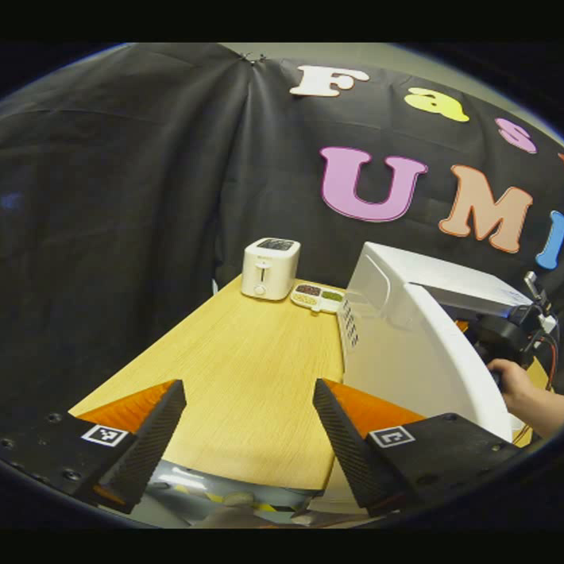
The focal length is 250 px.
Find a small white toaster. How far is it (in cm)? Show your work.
Location: (270, 267)
Endpoints: (242, 265), (295, 272)
Apparent span = sqrt((295 - 242)**2 + (272 - 265)**2) = 53 px
Physical span ~ 13.4 cm
Distance from the camera = focal length * physical span / apparent span = 250 * 13.4 / 53 = 63.2 cm
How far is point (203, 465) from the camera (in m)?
0.215
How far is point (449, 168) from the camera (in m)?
0.485
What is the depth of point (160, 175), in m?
0.528
